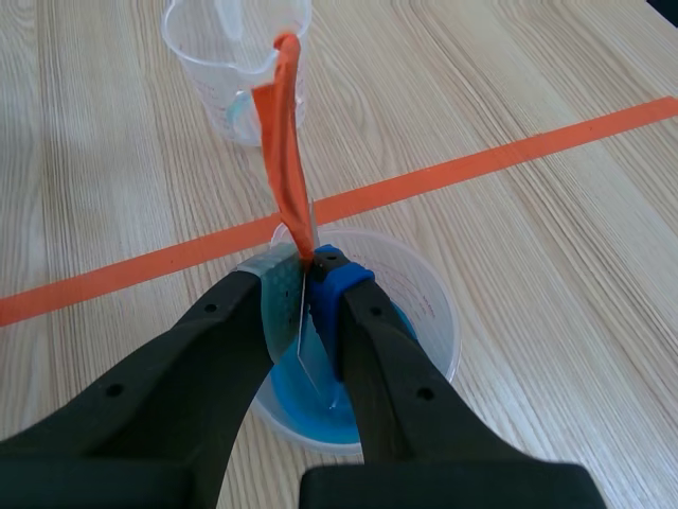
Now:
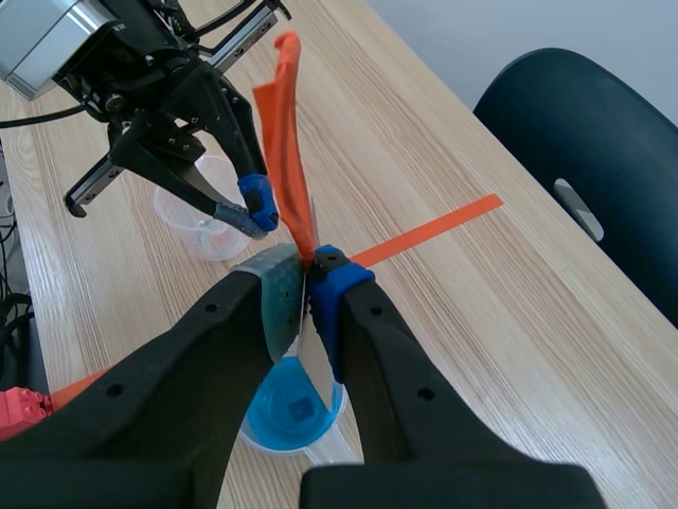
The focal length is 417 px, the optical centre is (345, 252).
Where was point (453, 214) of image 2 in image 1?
[607, 119]
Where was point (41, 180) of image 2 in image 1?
[36, 34]
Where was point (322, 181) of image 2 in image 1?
[411, 61]
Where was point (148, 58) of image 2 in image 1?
out of view
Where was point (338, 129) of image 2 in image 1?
[437, 0]
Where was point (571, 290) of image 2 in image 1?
out of view
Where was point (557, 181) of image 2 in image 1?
out of view
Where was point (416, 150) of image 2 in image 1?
[550, 32]
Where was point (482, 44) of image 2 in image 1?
out of view
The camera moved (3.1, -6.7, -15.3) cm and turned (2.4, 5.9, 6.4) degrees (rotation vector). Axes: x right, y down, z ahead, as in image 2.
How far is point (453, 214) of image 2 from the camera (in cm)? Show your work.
Match in image 1: (607, 119)
Lens distortion: small
Without the rotation = (607, 119) rotated by (-2.4, -5.9, -6.4) degrees = (534, 121)
Shift in y = 121 - 214 = -93 px
Pixels from centre = 121 - 252 = -131 px
Depth = (focal length × move down - pixels from centre × move ahead) / shift = (417 × (-6.7) - (-131) × (-15.3)) / (-93) = (-2793.9 - 2004.3) / (-93) = -4798.2 / (-93) = 51.6 cm
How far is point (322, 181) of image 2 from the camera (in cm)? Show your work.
Match in image 1: (411, 61)
Lens distortion: small
Without the rotation = (411, 61) rotated by (-2.4, -5.9, -6.4) degrees = (347, 80)
Shift in y = 80 - 181 = -101 px
Pixels from centre = 80 - 252 = -172 px
Depth = (focal length × move down - pixels from centre × move ahead) / shift = (417 × (-6.7) - (-172) × (-15.3)) / (-101) = (-2793.9 - 2631.6) / (-101) = -5425.5 / (-101) = 53.7 cm
